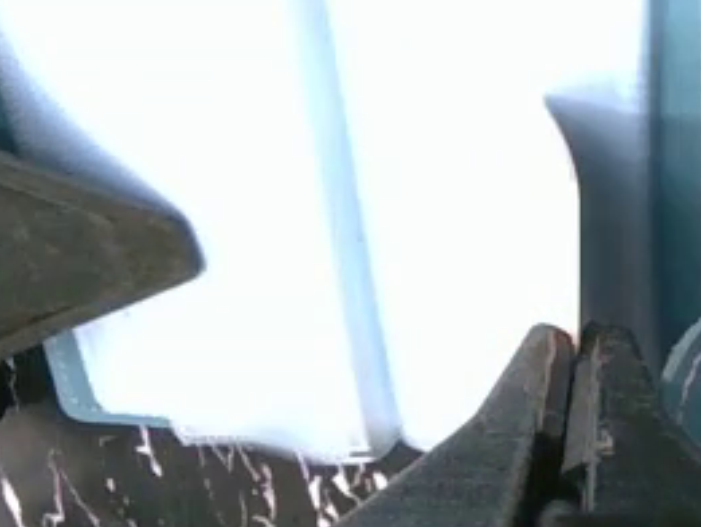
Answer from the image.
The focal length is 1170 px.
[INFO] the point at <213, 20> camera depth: 207 mm
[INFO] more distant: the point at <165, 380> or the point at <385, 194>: The point at <165, 380>
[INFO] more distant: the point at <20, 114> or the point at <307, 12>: The point at <20, 114>
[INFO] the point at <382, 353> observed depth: 225 mm
